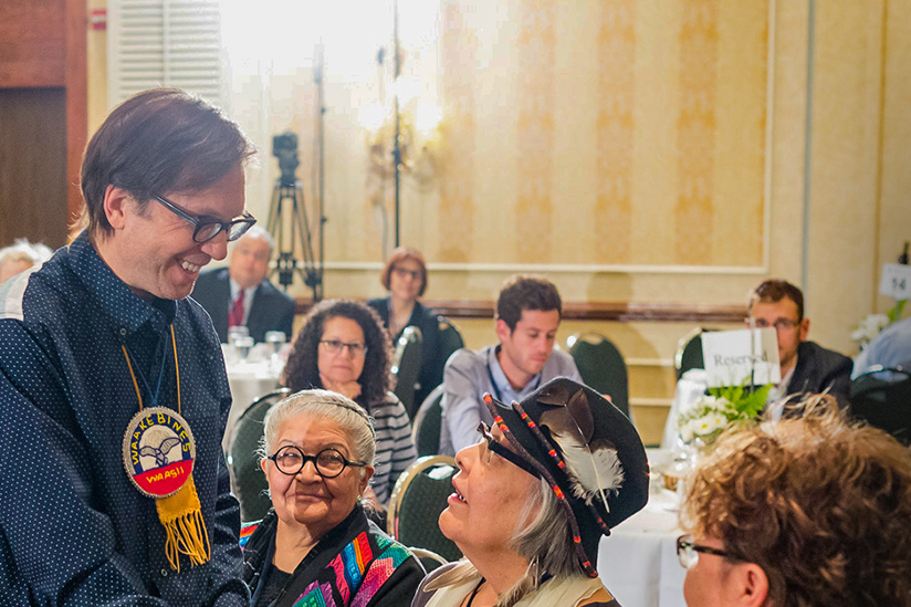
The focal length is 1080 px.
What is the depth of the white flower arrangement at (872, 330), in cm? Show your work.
Edge pixels: (854, 342), (885, 314)
Physical size ~ 25.3 cm
Size in pixels = sqrt((885 - 854)**2 + (342 - 314)**2) = 42 px
Distance from the camera = focal length * physical size / size in pixels = 1080 * 25.3 / 42 = 650.6 cm
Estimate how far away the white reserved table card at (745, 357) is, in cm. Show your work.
Edge pixels: (703, 357), (779, 357)
Physical size ~ 24.5 cm
Size in pixels = 779 - 703 = 76 px
Distance from the camera = focal length * physical size / size in pixels = 1080 * 24.5 / 76 = 348.2 cm
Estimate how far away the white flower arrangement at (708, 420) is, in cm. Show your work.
Edge pixels: (677, 421), (739, 421)
Physical size ~ 18.1 cm
Size in pixels = 739 - 677 = 62 px
Distance from the camera = focal length * physical size / size in pixels = 1080 * 18.1 / 62 = 315.3 cm
